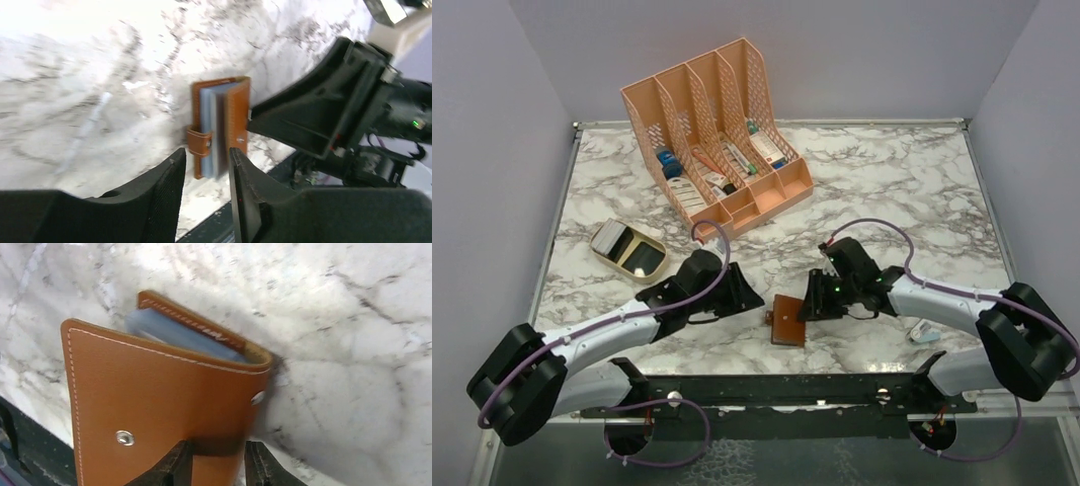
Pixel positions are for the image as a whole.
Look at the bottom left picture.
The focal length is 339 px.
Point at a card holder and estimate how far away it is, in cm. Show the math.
Location: (151, 396)
Opposite edges: (69, 385), (253, 421)
Apparent size = √((253 − 69)² + (421 − 385)²) = 187 px
True size ≈ 7.9 cm
Distance from the camera = focal length × true size ÷ apparent size = 339 × 7.9 ÷ 187 = 14.3 cm
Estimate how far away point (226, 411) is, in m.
0.14
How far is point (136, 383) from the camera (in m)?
0.13
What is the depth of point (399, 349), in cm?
10.6
